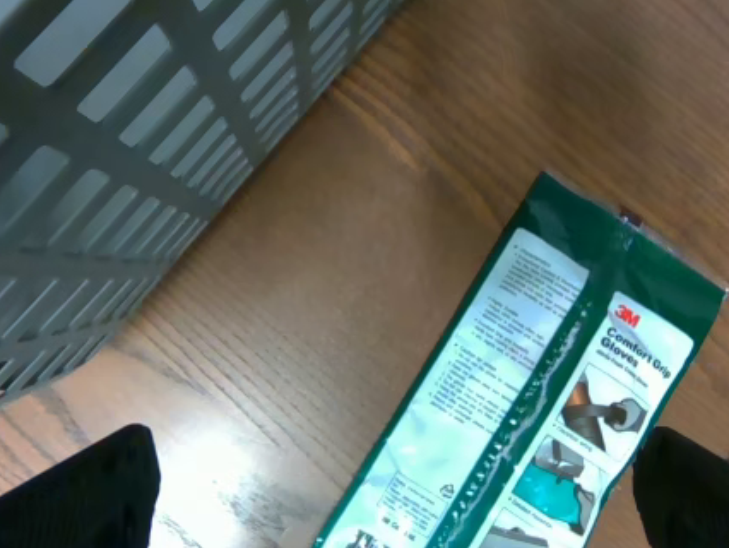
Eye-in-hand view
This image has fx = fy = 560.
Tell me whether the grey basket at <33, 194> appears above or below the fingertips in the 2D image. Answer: Above.
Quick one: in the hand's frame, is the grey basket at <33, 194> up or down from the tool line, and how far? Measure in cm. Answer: Up: 3.0cm.
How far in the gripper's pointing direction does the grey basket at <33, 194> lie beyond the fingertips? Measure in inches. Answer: Around 2.0in.
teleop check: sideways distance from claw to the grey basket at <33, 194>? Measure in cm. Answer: Left: 8.3cm.
